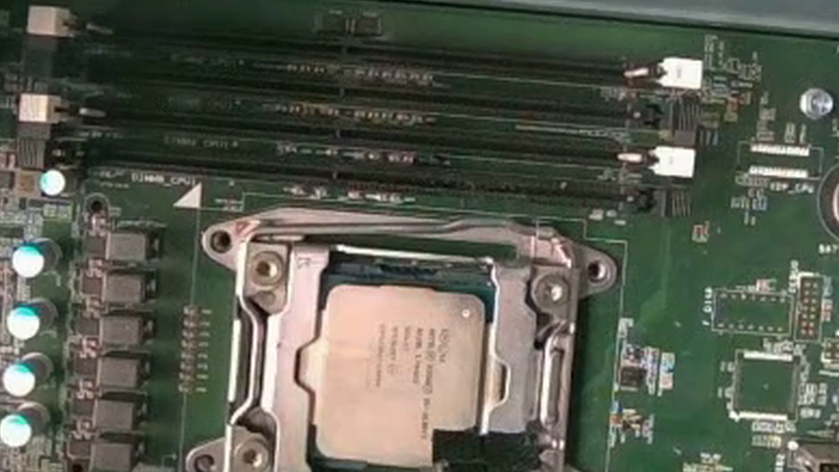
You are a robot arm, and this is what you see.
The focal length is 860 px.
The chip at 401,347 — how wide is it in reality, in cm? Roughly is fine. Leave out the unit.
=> 4
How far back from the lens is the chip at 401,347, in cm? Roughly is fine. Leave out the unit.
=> 21
